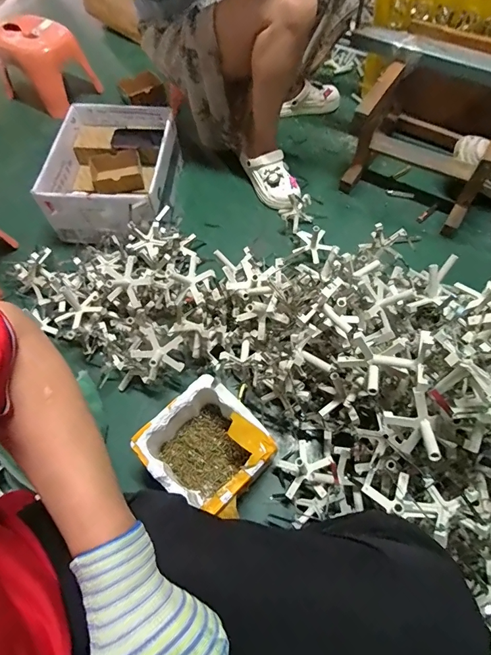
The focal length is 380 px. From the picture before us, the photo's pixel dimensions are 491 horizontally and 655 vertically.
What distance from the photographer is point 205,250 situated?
40.98 inches

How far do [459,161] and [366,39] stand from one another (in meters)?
0.413

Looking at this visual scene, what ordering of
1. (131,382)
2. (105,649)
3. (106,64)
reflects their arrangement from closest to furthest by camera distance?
(105,649) < (131,382) < (106,64)

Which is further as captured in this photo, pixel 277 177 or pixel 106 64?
pixel 106 64

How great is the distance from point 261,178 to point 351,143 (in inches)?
13.70

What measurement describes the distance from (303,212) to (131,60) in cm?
101.8

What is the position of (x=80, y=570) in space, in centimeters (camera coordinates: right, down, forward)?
(-11.8, 17.4, 27.4)

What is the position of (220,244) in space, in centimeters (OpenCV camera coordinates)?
(-7.0, -23.5, 109.0)

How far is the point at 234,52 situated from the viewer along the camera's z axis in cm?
89.8

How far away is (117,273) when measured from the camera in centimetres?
85.7

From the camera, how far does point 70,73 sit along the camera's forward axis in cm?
128.5

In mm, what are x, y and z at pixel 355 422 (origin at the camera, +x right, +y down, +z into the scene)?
(200, 172, 698)

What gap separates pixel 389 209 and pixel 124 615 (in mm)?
1100

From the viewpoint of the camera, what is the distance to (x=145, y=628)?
258mm

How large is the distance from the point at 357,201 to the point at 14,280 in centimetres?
96.0

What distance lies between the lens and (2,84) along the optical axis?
4.297 feet

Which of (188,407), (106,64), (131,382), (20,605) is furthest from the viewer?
(106,64)

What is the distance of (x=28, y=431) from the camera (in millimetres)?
290

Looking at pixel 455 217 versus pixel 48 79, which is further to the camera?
pixel 48 79

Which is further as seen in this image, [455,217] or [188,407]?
[455,217]

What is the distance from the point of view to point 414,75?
3.823 feet

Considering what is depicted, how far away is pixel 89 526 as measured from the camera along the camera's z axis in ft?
0.937

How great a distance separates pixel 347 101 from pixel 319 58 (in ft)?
0.591
